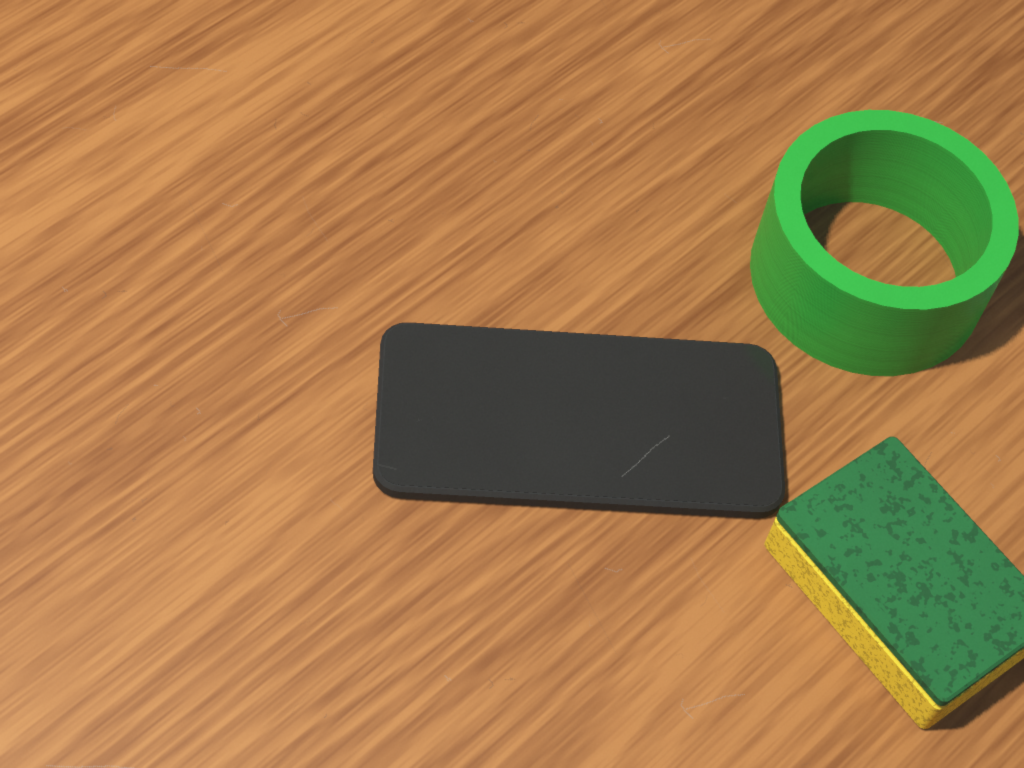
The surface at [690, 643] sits 70 cm from the camera.
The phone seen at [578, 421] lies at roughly 73 cm from the camera.
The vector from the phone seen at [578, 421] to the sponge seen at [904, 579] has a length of 14 cm.
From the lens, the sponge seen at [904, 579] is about 69 cm away.
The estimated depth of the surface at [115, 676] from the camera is 67 cm.
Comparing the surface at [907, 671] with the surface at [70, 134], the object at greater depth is the surface at [70, 134].
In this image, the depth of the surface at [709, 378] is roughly 75 cm.
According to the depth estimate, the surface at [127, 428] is 72 cm from the camera.
